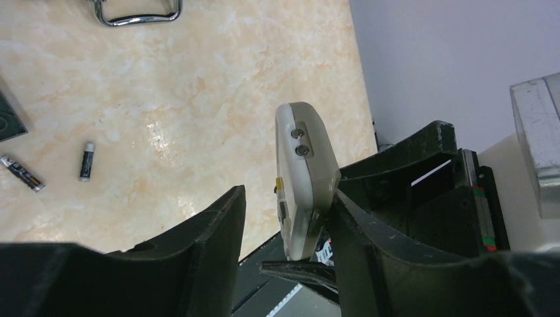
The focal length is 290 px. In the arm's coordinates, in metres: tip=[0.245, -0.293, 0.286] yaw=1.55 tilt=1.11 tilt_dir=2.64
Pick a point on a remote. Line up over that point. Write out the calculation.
Remote: at (305, 177)
Where the gripper would land: (133, 180)
Error right in the image ≈ -0.019 m (measured parallel to the ground, though from here the point appears right of the landing spot)
Error up in the image ≈ 0.010 m
Image right, in the arm's axes = (cos(yaw), sin(yaw)) = (cos(1.55), sin(1.55)) = (0.021, 1.000)
Image up, in the arm's axes = (-sin(yaw), cos(yaw)) = (-1.000, 0.021)
Move = error right × image right + error up × image up = -0.019 × (0.021, 1.000) + 0.010 × (-1.000, 0.021) = (-0.010, -0.019) m
Target = tip + move = (0.245, -0.293) + (-0.010, -0.019) = (0.235, -0.312) m
Distance to move = √((-0.010)² + (-0.019)²) = 0.021 m
Lined up already (within 0.02 m)? 0.021 ≥ 0.02, so no
